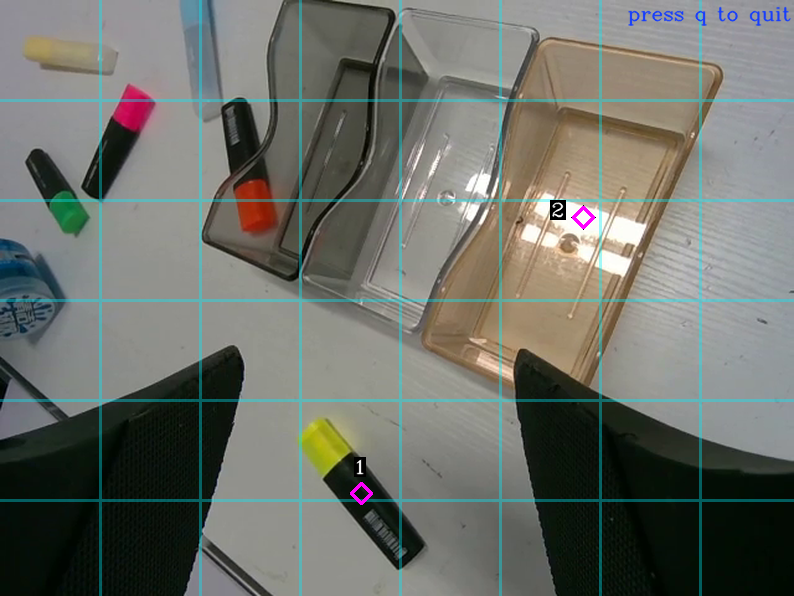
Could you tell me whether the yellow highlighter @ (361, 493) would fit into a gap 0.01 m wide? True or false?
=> false
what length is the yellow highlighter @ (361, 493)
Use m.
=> 0.107 m
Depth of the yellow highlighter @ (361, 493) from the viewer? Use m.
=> 0.309 m
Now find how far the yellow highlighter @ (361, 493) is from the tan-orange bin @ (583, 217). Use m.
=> 0.216 m
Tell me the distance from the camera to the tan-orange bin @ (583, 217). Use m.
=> 0.276 m
